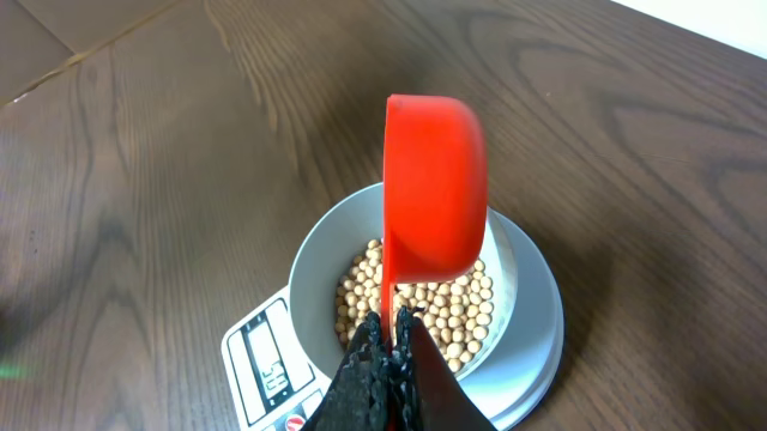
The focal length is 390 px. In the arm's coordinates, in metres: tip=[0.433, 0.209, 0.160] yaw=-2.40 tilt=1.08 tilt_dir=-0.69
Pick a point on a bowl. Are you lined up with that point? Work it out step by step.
Bowl: pixel (350, 225)
Going straight down, the gripper lands: below the image
Gap right in the image ≈ -0.044 m
Gap up in the image ≈ 0.108 m
Image right, in the arm's axes = (cos(yaw), sin(yaw)) = (cos(-2.40), sin(-2.40)) = (-0.737, -0.675)
Image up, in the arm's axes = (-sin(yaw), cos(yaw)) = (0.675, -0.737)
Move = gap right * image right + gap up * image up = -0.044 * (-0.737, -0.675) + 0.108 * (0.675, -0.737) = (0.105, -0.050) m
New position = tip + move = (0.433, 0.209) + (0.105, -0.050) = (0.538, 0.159) m
Distance to move = sqrt(0.105^2 + (-0.050)^2) = 0.116 m
Lined up (within 0.02 m)? 0.116 >= 0.02, so no
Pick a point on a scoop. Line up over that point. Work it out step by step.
Scoop: pixel (435, 162)
Going straight down, the gripper lands: below the image
Gap right in the image ≈ 0.019 m
Gap up in the image ≈ 0.042 m
Image right, in the arm's axes = (cos(yaw), sin(yaw)) = (cos(-2.40), sin(-2.40)) = (-0.737, -0.675)
Image up, in the arm's axes = (-sin(yaw), cos(yaw)) = (0.675, -0.737)
Move = gap right * image right + gap up * image up = 0.019 * (-0.737, -0.675) + 0.042 * (0.675, -0.737) = (0.014, -0.044) m
New position = tip + move = (0.433, 0.209) + (0.014, -0.044) = (0.447, 0.165) m
Distance to move = sqrt(0.014^2 + (-0.044)^2) = 0.046 m
Lined up to begin with (within 0.02 m)? 0.046 >= 0.02, so no
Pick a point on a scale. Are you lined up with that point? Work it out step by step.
Scale: pixel (278, 384)
Going straight down, the gripper lands: below the image
Gap right in the image ≈ -0.110 m
Gap up in the image ≈ 0.031 m
Image right, in the arm's axes = (cos(yaw), sin(yaw)) = (cos(-2.40), sin(-2.40)) = (-0.737, -0.675)
Image up, in the arm's axes = (-sin(yaw), cos(yaw)) = (0.675, -0.737)
Move = gap right * image right + gap up * image up = -0.110 * (-0.737, -0.675) + 0.031 * (0.675, -0.737) = (0.102, 0.051) m
New position = tip + move = (0.433, 0.209) + (0.102, 0.051) = (0.535, 0.260) m
Distance to move = sqrt(0.102^2 + 0.051^2) = 0.114 m
Lined up (within 0.02 m)? 0.114 >= 0.02, so no
